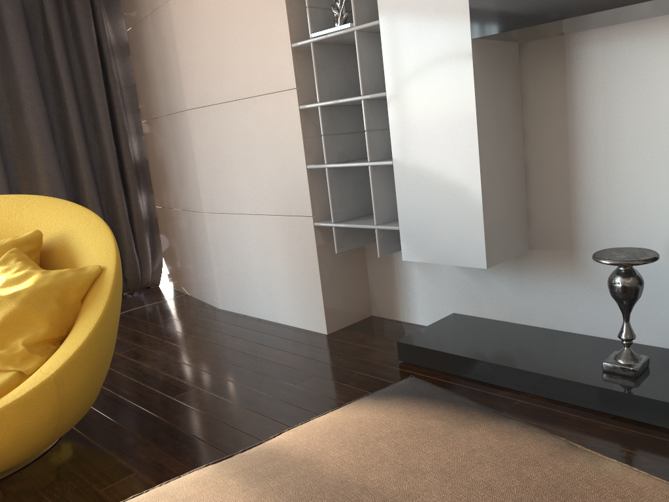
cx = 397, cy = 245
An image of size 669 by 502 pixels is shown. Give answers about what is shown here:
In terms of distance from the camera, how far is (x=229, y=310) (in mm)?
4029

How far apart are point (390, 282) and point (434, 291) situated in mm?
337

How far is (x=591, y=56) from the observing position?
7.88ft

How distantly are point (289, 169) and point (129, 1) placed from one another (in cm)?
224

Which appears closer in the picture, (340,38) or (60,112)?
(340,38)

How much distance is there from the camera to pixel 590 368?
2327mm

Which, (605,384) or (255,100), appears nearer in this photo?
(605,384)

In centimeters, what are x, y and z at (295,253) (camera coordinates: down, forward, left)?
(5, 339, 60)

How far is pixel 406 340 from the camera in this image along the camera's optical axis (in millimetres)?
2830

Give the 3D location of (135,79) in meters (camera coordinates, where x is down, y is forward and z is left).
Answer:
(-1.32, 4.57, 2.08)

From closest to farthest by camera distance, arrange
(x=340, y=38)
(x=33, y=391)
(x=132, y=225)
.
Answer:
(x=33, y=391)
(x=340, y=38)
(x=132, y=225)

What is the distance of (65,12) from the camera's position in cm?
420

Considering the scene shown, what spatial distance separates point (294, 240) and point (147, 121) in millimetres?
2030

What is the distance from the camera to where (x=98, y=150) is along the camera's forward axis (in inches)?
175

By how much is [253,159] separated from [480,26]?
1.72m

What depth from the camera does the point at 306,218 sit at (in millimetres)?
3257

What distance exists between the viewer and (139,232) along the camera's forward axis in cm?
470

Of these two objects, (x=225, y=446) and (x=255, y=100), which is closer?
(x=225, y=446)

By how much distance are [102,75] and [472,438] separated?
4.22 metres

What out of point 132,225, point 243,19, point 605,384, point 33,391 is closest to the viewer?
point 33,391

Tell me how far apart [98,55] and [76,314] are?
2812 mm

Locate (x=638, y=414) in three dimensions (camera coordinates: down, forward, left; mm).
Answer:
(614, 2083, -872)

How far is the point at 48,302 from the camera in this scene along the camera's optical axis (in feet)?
7.15
